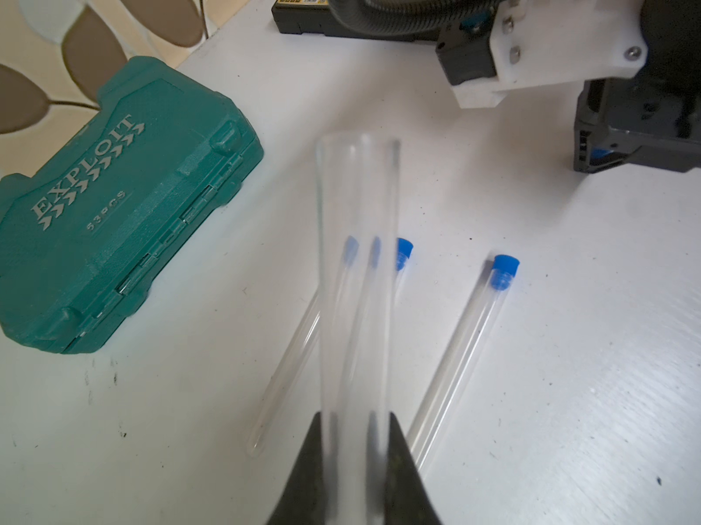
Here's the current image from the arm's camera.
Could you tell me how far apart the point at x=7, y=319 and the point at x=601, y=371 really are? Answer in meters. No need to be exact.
0.40 m
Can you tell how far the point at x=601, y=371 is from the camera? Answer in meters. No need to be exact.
0.17 m
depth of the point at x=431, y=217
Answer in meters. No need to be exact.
0.23 m
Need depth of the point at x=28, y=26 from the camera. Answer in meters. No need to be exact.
0.31 m
